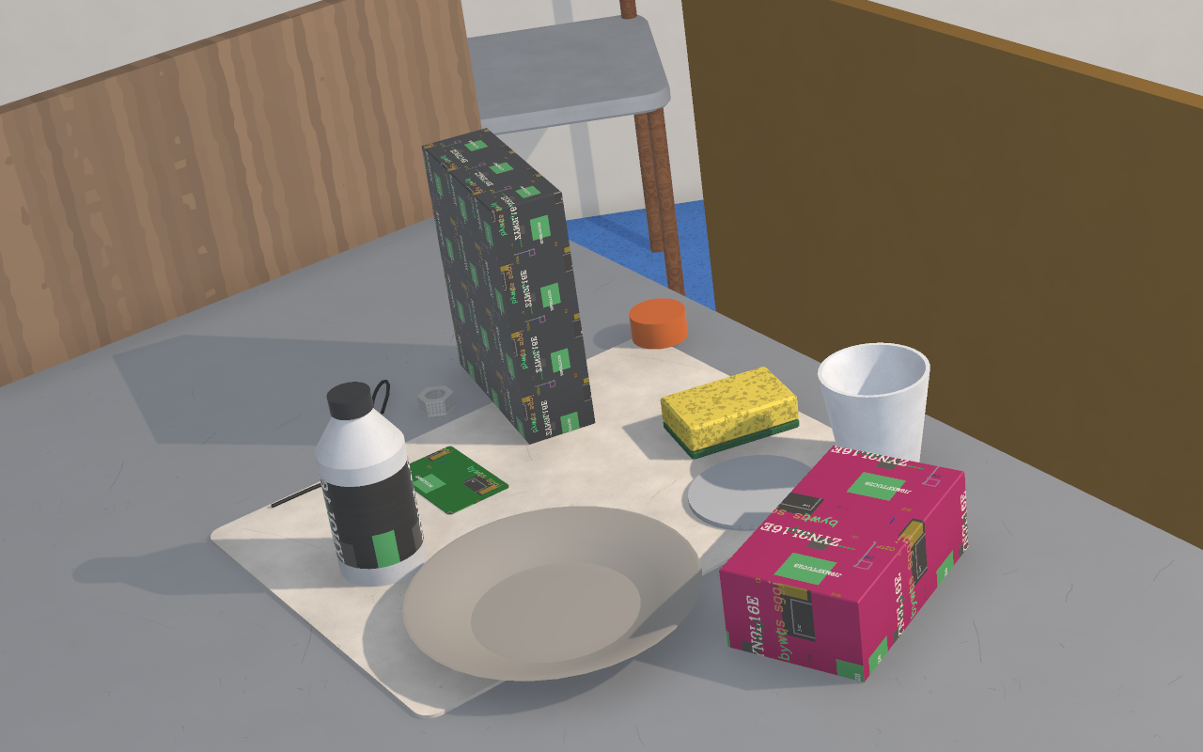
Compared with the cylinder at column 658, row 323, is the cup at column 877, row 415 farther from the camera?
No.
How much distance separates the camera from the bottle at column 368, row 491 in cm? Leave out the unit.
143
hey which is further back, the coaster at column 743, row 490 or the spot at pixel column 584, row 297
spot at pixel column 584, row 297
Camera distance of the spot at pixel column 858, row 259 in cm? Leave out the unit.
206
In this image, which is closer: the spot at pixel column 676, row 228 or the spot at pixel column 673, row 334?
spot at pixel column 673, row 334
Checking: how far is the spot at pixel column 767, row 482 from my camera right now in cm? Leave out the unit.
152
